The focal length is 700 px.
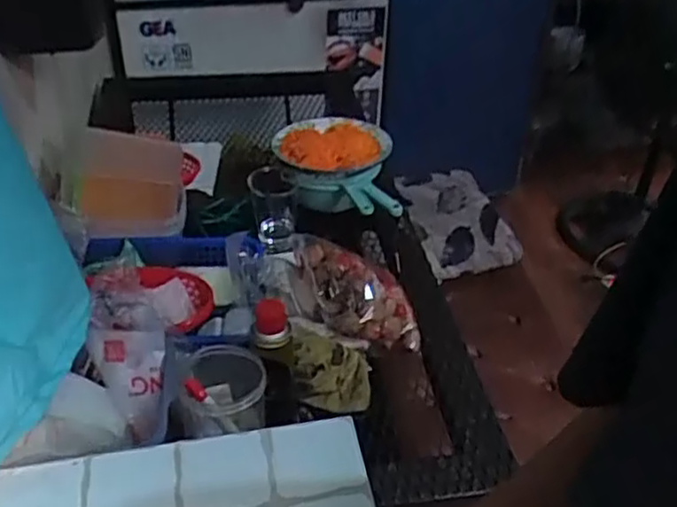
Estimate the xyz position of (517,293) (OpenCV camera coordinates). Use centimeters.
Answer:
(45.4, 10.3, 178.0)

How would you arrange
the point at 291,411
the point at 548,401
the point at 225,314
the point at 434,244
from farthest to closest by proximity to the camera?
the point at 434,244
the point at 548,401
the point at 225,314
the point at 291,411

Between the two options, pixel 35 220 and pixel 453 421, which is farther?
pixel 453 421

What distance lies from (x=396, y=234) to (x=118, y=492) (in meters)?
0.722

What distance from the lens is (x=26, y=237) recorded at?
2.067 feet

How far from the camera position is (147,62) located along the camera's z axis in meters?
1.893

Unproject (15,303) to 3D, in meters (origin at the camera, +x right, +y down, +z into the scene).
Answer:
(-0.292, 0.045, 0.632)

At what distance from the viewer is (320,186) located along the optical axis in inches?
48.84

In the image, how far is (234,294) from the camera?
1.011 m

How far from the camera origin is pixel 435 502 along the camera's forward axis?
2.763ft

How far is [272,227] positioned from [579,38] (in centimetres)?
193.4

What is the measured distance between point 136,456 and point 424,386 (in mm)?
455

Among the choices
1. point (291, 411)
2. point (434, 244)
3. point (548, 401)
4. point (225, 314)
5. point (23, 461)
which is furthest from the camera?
point (434, 244)

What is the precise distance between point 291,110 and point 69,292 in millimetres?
1089

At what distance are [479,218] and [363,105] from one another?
912 mm

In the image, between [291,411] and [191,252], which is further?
[191,252]

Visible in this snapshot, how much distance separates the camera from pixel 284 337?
830mm

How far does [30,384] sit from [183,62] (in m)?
1.726

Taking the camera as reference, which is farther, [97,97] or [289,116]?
[289,116]

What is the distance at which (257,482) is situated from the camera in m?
0.624

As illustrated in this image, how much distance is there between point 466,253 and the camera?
1.694 metres

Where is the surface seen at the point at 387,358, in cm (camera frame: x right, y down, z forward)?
(7.1, 15.1, 100.9)

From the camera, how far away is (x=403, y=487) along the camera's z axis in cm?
82.8
